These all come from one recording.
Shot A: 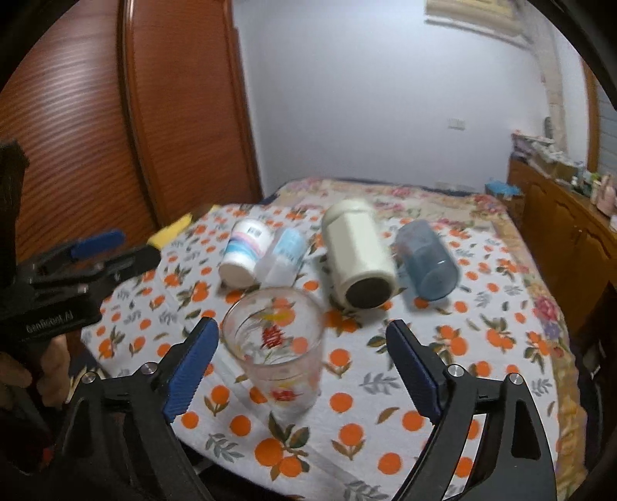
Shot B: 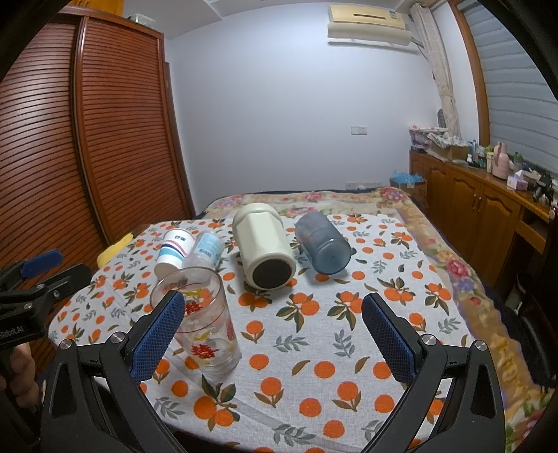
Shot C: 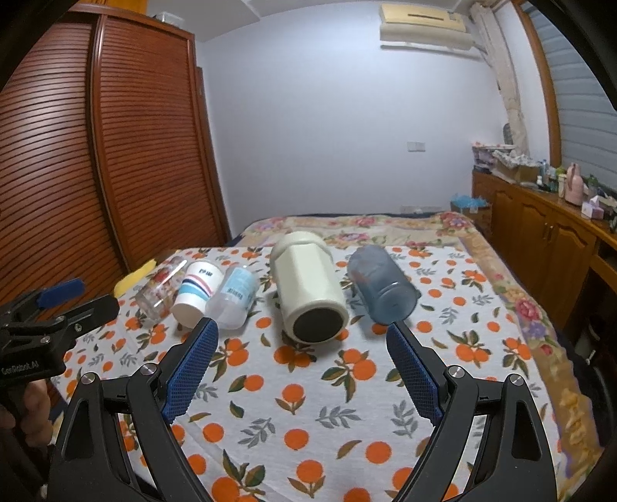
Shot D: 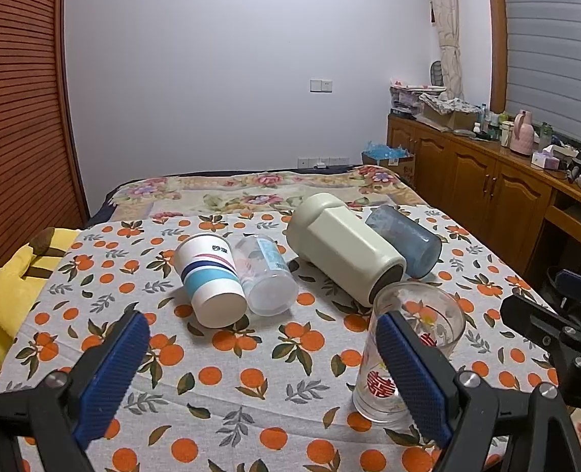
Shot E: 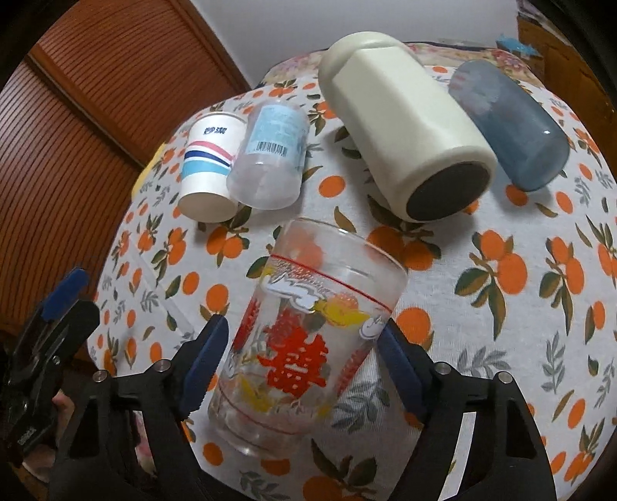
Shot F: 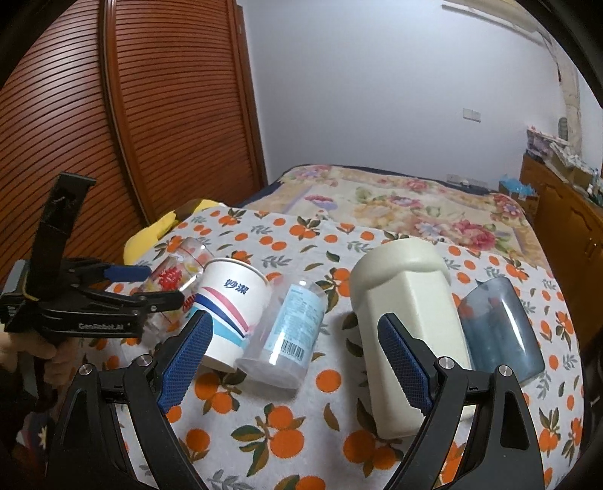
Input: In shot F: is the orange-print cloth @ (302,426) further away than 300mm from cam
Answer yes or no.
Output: no
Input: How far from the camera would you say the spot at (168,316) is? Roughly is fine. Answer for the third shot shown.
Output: Somewhere near 323mm.
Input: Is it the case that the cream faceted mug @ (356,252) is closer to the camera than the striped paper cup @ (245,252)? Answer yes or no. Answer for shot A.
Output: yes
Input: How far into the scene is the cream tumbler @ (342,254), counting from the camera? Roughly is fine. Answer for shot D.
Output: 327mm or so.
